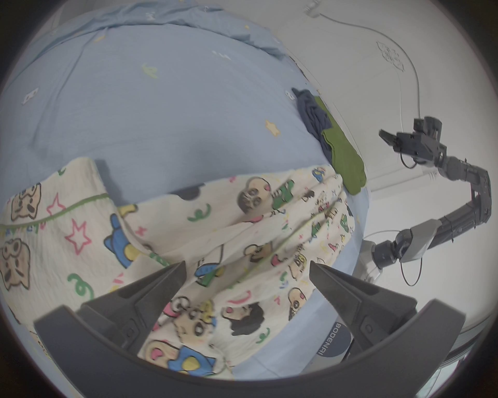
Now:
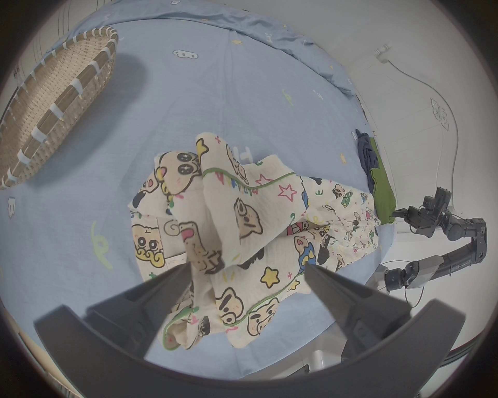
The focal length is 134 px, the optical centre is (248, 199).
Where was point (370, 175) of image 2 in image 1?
[323, 139]
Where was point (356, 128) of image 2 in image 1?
[292, 87]
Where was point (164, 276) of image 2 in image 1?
on the gripper
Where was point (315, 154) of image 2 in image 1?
[202, 139]
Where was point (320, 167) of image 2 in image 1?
[216, 158]
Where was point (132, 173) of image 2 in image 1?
out of view
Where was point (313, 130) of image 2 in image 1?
[199, 100]
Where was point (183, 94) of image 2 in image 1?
out of view
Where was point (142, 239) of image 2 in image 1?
out of view
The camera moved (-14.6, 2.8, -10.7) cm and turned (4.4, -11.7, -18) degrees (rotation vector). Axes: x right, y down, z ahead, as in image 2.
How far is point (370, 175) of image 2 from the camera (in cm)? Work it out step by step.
In image 1: (323, 139)
Lens distortion: too large to triangulate
Depth by eye: about 39.1 cm
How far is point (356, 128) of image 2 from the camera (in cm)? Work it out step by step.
In image 1: (292, 87)
Lens distortion: too large to triangulate
Depth by eye: about 48.2 cm
